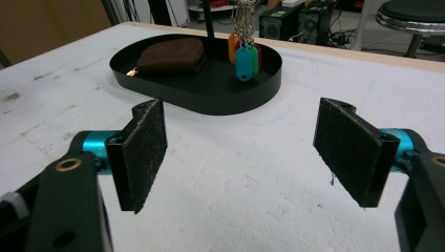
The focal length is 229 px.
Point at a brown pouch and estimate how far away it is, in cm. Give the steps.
Location: (170, 55)
Edges: (140, 57), (205, 54)
Apparent size = sqrt((205 - 140)^2 + (57 - 54)^2) = 65 px
Physical size: about 11.0 cm
Distance from the camera = focal length * physical size / apparent size = 229 * 11.0 / 65 = 38.8 cm
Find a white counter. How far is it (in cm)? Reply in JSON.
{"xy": [252, 201], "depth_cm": 18.7}
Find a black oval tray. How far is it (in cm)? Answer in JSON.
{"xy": [210, 96], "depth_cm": 26.2}
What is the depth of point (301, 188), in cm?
19.0
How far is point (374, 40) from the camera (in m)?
1.764
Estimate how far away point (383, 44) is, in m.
1.695
